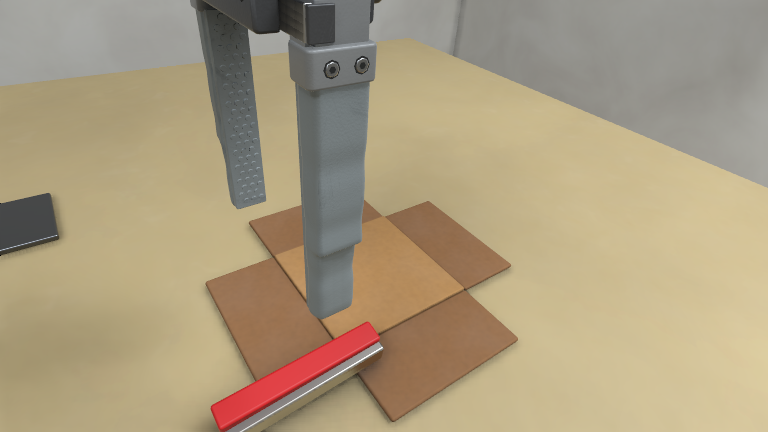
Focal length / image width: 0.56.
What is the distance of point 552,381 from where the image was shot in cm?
31.0

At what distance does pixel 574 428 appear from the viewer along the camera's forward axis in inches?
11.15

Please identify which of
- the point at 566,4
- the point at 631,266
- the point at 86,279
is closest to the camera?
the point at 86,279

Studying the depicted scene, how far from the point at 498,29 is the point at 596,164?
6.985 ft

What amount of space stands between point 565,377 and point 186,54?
6.633 feet

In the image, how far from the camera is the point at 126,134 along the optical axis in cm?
56.0

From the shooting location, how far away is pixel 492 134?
636 millimetres

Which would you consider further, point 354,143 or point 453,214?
point 453,214

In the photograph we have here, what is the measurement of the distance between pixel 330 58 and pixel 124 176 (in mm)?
457

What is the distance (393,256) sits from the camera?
0.397 m

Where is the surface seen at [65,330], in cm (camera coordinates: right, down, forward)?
(-23.0, 8.3, 31.7)

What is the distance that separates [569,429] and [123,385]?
0.952 ft

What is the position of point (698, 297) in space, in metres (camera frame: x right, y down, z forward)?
(0.279, 0.072, 0.390)

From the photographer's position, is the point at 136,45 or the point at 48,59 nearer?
the point at 48,59

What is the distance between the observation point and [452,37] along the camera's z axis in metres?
2.706

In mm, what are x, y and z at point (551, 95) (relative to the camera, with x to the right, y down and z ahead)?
(876, -630, 2295)

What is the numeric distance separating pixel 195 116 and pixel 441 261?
425 millimetres

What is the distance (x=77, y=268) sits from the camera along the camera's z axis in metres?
0.366

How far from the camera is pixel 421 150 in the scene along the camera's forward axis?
0.580 meters

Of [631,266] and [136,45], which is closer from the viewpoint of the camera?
[631,266]

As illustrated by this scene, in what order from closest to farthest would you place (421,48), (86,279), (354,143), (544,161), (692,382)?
(354,143), (692,382), (86,279), (544,161), (421,48)

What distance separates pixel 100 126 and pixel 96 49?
4.731ft

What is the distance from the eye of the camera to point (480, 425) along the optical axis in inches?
11.04
